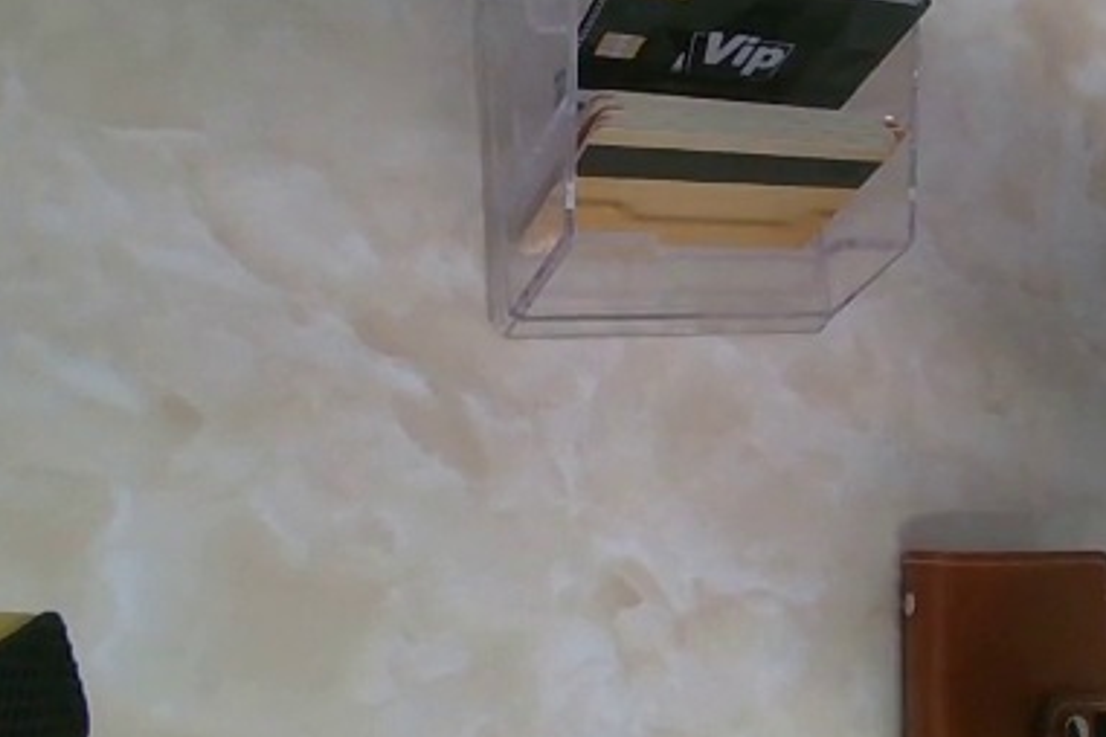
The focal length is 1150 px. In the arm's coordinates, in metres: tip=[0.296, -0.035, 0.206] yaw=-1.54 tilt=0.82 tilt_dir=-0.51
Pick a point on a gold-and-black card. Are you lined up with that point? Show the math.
Gold-and-black card: at (735, 178)
Where the gripper would land if it went straight down: (232, 574)
Offset right in the picture ≈ 0.107 m
Offset up in the picture ≈ 0.098 m
Picture right, in the arm's axes = (cos(yaw), sin(yaw)) = (cos(-1.54), sin(-1.54)) = (0.031, -1.000)
Picture up, in the arm's axes = (-sin(yaw), cos(yaw)) = (1.000, 0.031)
Move = offset right × picture right + offset up × picture up = 0.107 × (0.031, -1.000) + 0.098 × (1.000, 0.031) = (0.101, -0.104) m
Goal = tip + move = (0.296, -0.035) + (0.101, -0.104) = (0.397, -0.139) m
Length of the move = √(0.101² + (-0.104)²) = 0.145 m
Lined up (within 0.02 m)? 0.145 ≥ 0.02, so no
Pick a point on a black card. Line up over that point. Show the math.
Black card: at (750, 36)
Where the gripper would land if it went straight down: (232, 574)
Offset right in the picture ≈ 0.105 m
Offset up in the picture ≈ 0.132 m
Picture right, in the arm's axes = (cos(yaw), sin(yaw)) = (cos(-1.54), sin(-1.54)) = (0.031, -1.000)
Picture up, in the arm's axes = (-sin(yaw), cos(yaw)) = (1.000, 0.031)
Move = offset right × picture right + offset up × picture up = 0.105 × (0.031, -1.000) + 0.132 × (1.000, 0.031) = (0.135, -0.101) m
Goal = tip + move = (0.296, -0.035) + (0.135, -0.101) = (0.431, -0.136) m
Length of the move = √(0.135² + (-0.101)²) = 0.169 m
Already lined up (within 0.02 m)? 0.169 ≥ 0.02, so no
